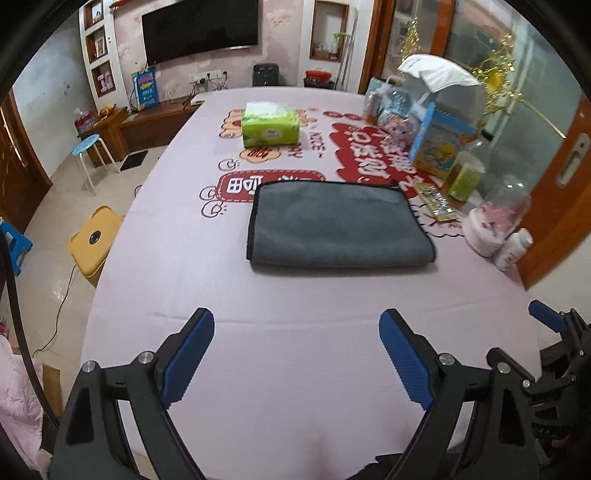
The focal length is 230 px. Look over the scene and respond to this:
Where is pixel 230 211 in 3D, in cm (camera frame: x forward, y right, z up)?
(38.3, -11.2, 6.7)

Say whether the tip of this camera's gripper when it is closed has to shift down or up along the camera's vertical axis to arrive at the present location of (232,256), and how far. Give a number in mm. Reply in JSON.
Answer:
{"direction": "up", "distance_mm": 25}

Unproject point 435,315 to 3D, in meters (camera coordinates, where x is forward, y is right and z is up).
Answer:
(0.295, 0.219, -0.101)

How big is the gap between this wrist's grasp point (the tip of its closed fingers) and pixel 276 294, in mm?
178

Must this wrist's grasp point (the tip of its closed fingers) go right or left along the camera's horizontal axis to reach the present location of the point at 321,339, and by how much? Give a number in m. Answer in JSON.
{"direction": "right", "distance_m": 0.035}

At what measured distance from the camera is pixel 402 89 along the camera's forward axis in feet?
1.664

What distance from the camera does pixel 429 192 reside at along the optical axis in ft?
1.458

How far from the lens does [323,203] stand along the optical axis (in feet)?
1.286

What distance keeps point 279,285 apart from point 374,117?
0.626 meters

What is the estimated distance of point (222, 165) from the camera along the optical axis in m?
0.458

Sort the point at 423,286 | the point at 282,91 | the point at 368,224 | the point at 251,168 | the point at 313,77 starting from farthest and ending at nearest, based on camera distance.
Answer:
1. the point at 313,77
2. the point at 282,91
3. the point at 251,168
4. the point at 368,224
5. the point at 423,286

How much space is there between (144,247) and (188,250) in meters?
0.089

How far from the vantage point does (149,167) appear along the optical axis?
1.639 m

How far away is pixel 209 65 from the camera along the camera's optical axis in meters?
1.516

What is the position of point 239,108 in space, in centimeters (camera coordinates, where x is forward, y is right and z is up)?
(64.7, -18.6, 47.9)

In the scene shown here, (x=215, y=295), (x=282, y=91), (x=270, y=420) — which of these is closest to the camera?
(x=270, y=420)

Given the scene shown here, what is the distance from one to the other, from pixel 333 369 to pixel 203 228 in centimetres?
29.4

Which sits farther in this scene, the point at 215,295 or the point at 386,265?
the point at 386,265

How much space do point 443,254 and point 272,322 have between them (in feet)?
1.073

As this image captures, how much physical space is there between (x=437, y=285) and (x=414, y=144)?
38.3cm

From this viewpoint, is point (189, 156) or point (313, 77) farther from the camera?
point (313, 77)

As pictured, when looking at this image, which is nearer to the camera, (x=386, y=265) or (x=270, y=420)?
(x=270, y=420)

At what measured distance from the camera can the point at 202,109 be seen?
65.6cm

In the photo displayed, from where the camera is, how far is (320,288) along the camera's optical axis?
1.025ft

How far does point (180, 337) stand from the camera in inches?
3.27

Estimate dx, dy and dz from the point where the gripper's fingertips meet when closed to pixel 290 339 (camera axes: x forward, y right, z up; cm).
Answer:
(14.1, -0.5, -7.7)

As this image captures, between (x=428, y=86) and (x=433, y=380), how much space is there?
71.3 cm
